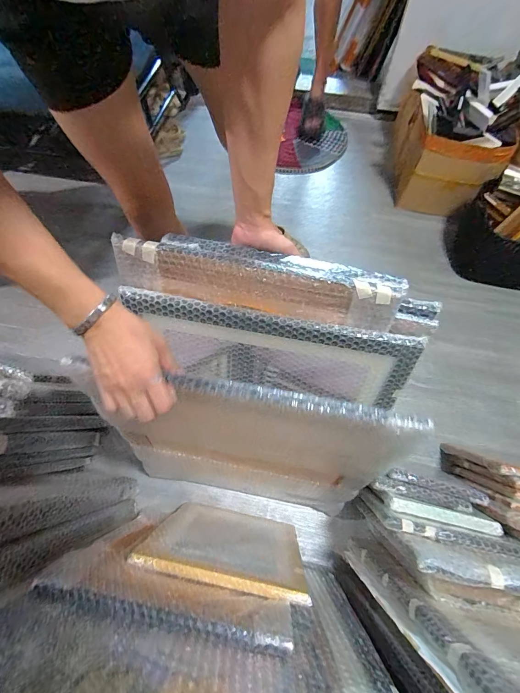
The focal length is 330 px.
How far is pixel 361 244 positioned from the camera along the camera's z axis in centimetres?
123.6

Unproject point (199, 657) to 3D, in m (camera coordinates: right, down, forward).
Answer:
(-0.065, 0.337, 0.356)

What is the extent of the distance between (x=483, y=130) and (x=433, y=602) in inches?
49.26

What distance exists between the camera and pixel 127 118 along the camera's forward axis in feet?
1.661

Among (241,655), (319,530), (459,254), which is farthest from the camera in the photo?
(459,254)

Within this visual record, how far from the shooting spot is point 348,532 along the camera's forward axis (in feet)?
2.596

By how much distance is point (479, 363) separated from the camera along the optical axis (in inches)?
38.86

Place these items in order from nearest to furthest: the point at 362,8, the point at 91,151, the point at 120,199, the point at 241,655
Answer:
the point at 241,655 < the point at 91,151 < the point at 120,199 < the point at 362,8

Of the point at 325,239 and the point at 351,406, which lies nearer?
the point at 351,406

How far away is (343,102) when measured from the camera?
1585 millimetres

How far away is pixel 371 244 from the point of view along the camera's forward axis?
124.1cm

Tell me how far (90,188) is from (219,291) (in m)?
1.211

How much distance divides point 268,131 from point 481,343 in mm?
946

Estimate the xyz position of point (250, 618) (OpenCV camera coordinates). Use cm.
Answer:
(-1.2, 33.9, 41.0)

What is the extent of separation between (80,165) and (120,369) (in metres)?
1.339

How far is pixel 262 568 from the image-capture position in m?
0.538

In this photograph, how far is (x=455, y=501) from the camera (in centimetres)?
62.8

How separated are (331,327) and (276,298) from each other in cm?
9.1

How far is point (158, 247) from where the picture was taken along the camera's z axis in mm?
472

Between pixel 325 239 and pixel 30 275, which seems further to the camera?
pixel 325 239

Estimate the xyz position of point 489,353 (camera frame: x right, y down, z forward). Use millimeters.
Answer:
(698, 22, 1000)

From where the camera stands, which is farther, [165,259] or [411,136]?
[411,136]

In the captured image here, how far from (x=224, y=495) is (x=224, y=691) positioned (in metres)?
0.510
